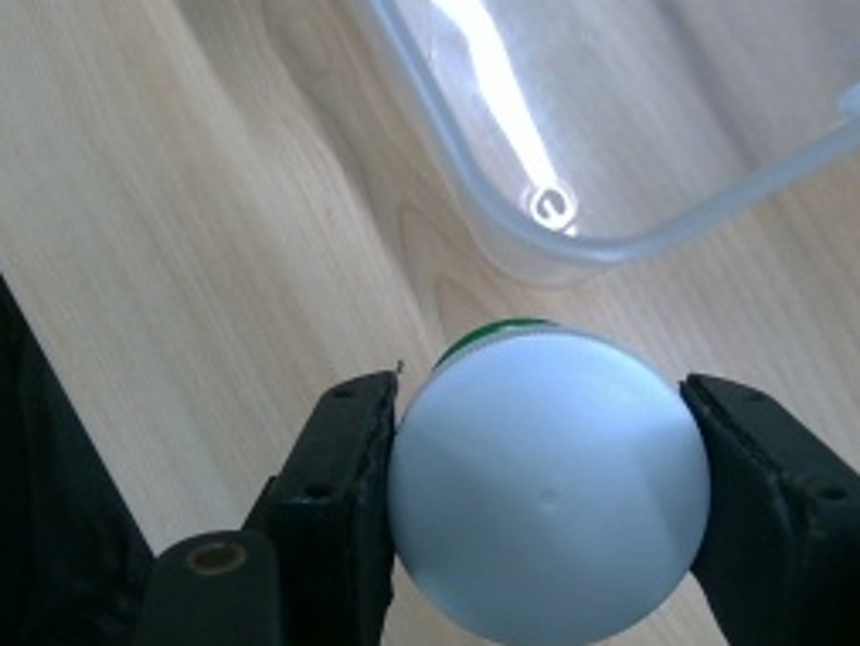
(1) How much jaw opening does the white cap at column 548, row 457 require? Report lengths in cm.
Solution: about 3.8cm
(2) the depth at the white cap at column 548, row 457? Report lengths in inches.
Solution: about 3.4in
